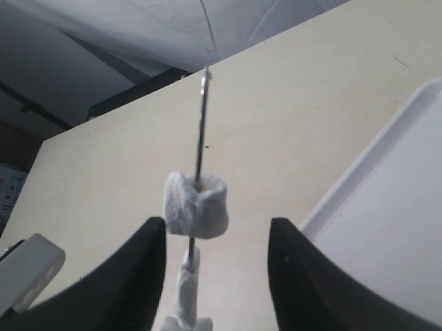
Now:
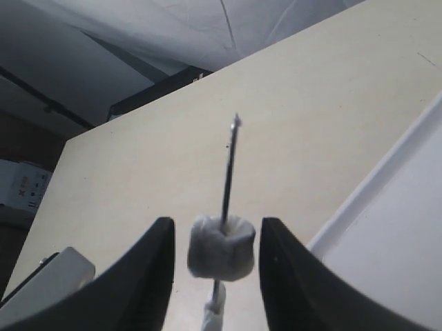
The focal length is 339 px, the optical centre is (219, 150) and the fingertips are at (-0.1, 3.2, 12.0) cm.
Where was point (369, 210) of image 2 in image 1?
[344, 209]
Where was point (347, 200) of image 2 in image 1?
[323, 198]
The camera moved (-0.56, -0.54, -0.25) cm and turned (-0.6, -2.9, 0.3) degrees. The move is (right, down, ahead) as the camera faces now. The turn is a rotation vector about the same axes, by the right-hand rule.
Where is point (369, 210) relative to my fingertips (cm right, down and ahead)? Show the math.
Match in image 1: (344, 209)
Lens distortion: small
Without the rotation = (344, 209) rotated by (0.6, 2.9, -0.3) degrees = (364, 206)
Shift in x = 364 - 369 = -5 px, too small to triangulate
Depth ≈ 33.5 cm
Right of the camera ≈ 14.7 cm
Down from the camera ≈ 5.8 cm
Offset = (right, down, depth) - fingertips = (14.7, 5.8, 33.5) - (-0.1, 3.2, 12.0) = (14.8, 2.6, 21.5) cm
Between the fingers? no
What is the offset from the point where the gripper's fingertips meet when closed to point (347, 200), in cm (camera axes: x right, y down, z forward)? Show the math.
Match in image 1: (323, 198)
Lens distortion: small
Without the rotation = (323, 198) rotated by (0.6, 2.9, -0.3) degrees = (342, 195)
Shift in x = 342 - 347 = -5 px, too small to triangulate
Depth ≈ 34.7 cm
Right of the camera ≈ 12.9 cm
Down from the camera ≈ 5.0 cm
Offset = (right, down, depth) - fingertips = (12.9, 5.0, 34.7) - (-0.1, 3.2, 12.0) = (13.0, 1.8, 22.7) cm
Between the fingers? no
